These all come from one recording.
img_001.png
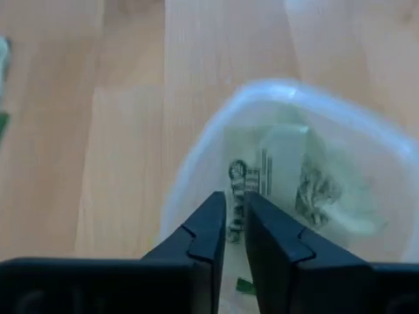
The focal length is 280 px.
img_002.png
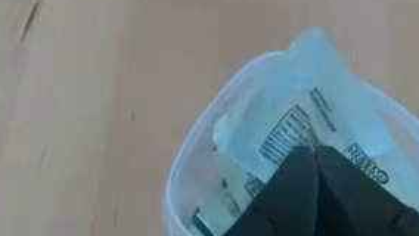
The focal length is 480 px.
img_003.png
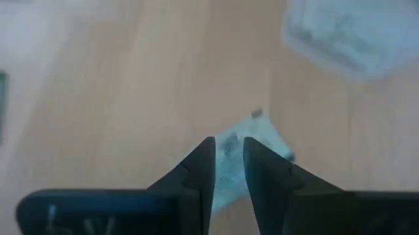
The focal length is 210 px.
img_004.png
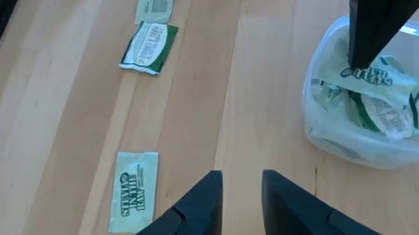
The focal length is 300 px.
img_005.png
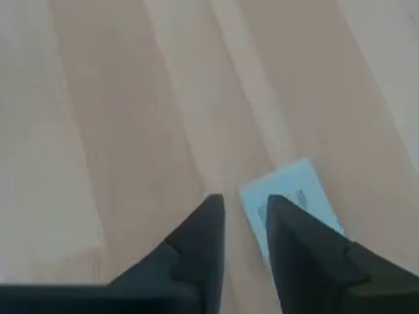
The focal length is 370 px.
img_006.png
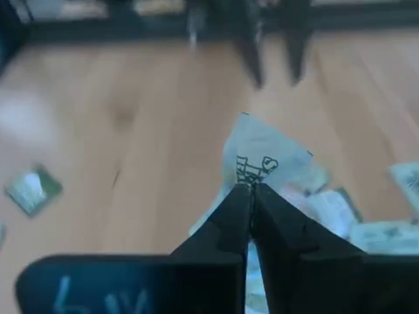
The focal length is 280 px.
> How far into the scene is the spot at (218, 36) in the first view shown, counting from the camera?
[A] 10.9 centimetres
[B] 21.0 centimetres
B
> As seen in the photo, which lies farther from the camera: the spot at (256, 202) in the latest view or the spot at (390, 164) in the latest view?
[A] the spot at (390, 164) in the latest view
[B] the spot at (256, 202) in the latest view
A
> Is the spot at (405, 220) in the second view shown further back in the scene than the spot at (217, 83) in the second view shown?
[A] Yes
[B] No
B
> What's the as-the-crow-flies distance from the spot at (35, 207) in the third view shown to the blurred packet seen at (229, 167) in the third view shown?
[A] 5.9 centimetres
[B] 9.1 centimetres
B
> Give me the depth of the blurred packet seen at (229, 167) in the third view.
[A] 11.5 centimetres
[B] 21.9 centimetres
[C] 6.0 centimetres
A
